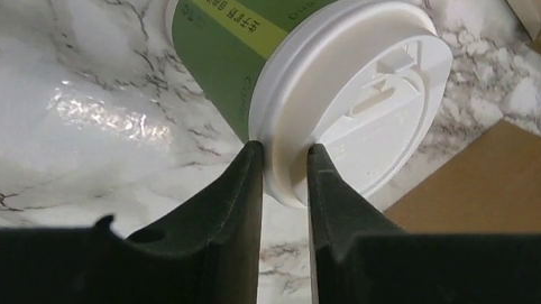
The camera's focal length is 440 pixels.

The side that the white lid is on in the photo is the right.
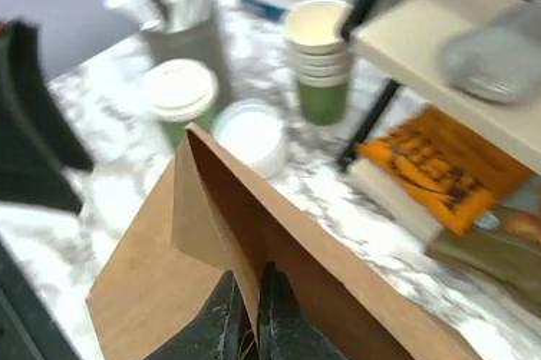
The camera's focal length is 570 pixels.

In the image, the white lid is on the left.
